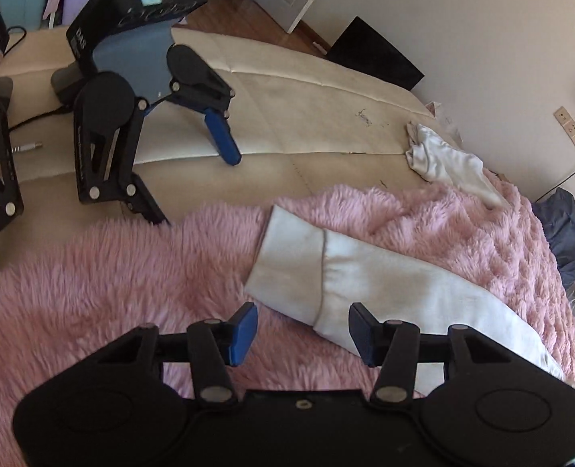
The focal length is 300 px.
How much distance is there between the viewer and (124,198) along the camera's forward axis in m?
0.192

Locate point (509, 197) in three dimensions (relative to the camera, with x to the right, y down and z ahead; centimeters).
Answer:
(59.0, -9.8, 63.4)

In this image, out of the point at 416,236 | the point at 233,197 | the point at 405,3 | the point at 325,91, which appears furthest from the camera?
the point at 405,3

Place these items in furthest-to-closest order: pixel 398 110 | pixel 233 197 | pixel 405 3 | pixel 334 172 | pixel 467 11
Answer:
1. pixel 405 3
2. pixel 467 11
3. pixel 398 110
4. pixel 334 172
5. pixel 233 197

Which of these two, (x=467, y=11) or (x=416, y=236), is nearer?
(x=416, y=236)

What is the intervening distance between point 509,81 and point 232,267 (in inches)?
75.27

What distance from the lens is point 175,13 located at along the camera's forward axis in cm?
17.6

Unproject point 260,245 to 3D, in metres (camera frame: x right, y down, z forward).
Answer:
(-0.022, 0.009, 0.240)

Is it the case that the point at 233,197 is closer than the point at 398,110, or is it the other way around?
the point at 233,197

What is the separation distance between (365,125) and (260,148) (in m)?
0.277

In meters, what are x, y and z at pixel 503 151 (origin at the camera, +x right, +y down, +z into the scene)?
(1.280, -0.497, 1.386)

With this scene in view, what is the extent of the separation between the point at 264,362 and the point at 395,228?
0.220 m

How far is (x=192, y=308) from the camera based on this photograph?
180 mm

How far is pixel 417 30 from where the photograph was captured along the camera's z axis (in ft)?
4.947

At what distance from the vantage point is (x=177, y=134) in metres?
0.301

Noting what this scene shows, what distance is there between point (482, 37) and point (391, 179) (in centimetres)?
168.5

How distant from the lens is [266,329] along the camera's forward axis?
201mm

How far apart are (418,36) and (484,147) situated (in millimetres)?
858

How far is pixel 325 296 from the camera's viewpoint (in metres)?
0.233

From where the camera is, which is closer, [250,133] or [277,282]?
[277,282]

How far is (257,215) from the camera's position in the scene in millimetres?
256

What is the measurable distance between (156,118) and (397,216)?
0.318m

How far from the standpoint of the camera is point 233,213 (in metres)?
0.241
